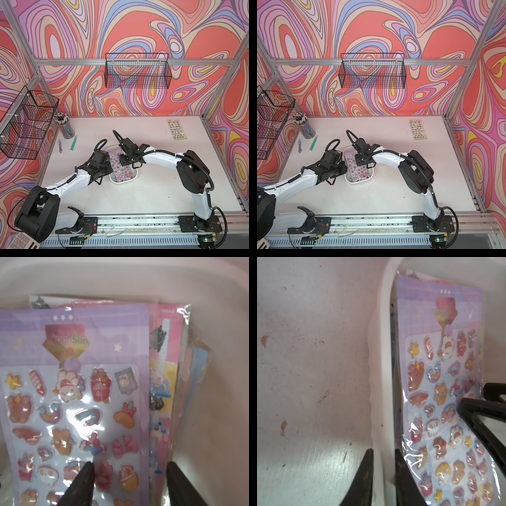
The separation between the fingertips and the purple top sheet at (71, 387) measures 6 centimeters.
